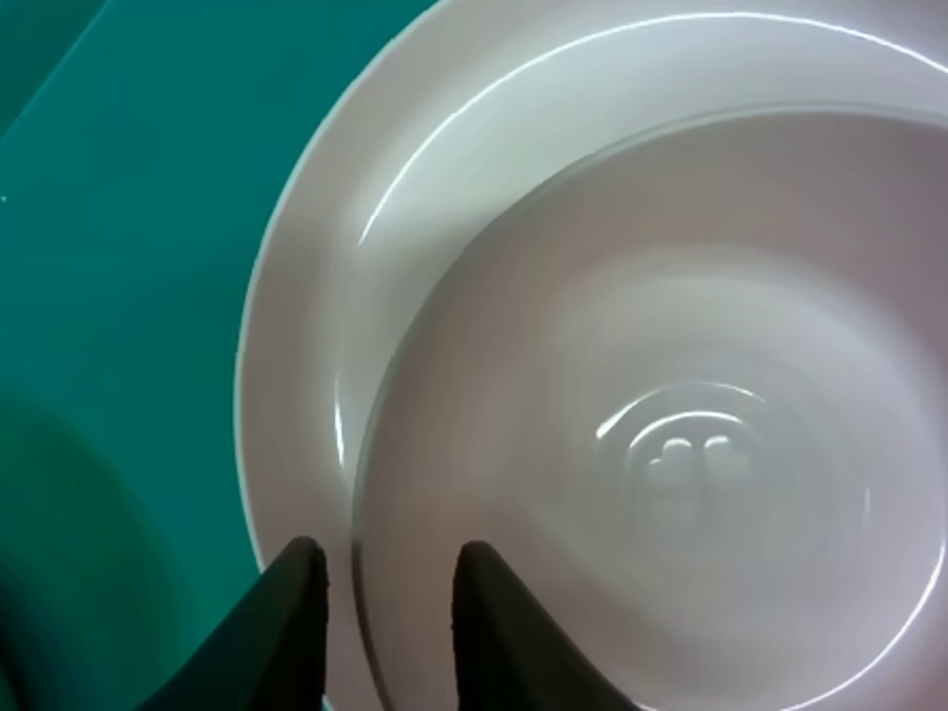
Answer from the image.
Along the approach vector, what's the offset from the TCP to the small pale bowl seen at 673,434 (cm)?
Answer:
~3.9 centimeters.
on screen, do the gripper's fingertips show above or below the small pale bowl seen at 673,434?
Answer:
Below.
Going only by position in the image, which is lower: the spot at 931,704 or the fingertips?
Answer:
The spot at 931,704.
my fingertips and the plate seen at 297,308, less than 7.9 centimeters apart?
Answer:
Yes.
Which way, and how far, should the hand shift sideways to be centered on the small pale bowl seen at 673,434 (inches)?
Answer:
2.1 inches to the right.
